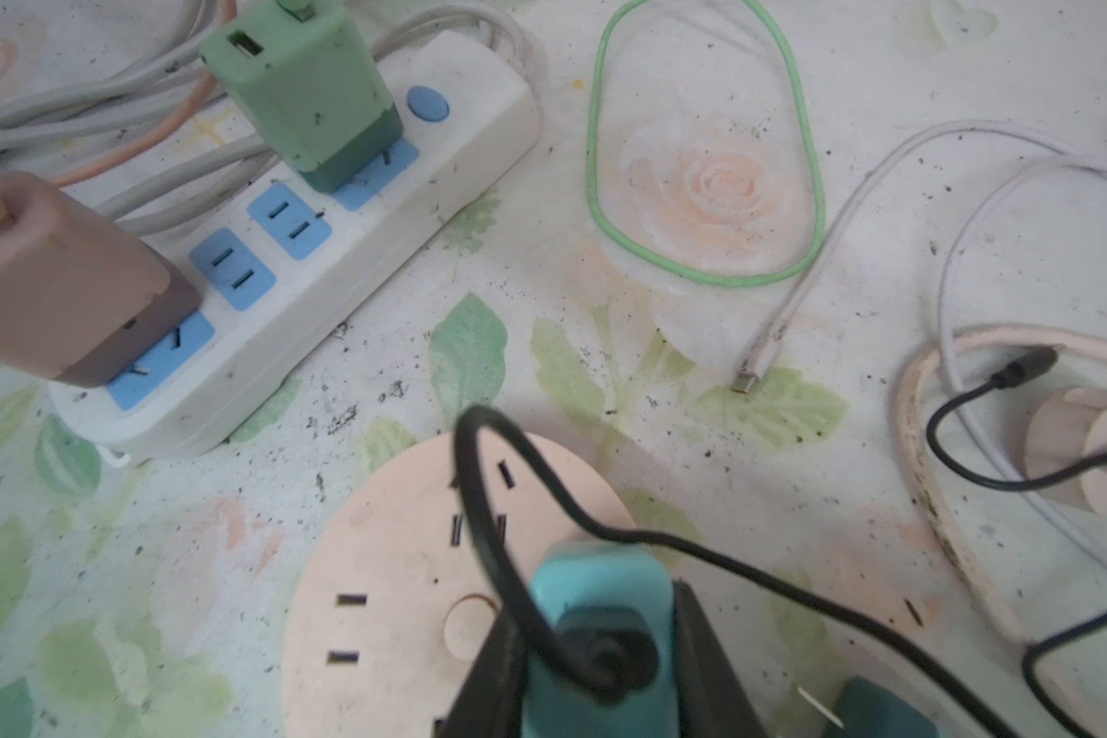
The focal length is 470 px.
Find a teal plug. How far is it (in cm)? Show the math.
Position in the image: (291, 58)
Opposite edges: (227, 91), (338, 1)
Size in pixels = sqrt((338 - 227)^2 + (91 - 1)^2) = 143 px
Real size ≈ 4.0 cm
Depth = focal length * real size / size in pixels = 470 * 4.0 / 143 = 13.1 cm
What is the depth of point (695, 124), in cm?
21.6
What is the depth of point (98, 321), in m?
0.13
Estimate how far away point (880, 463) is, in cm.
16.4
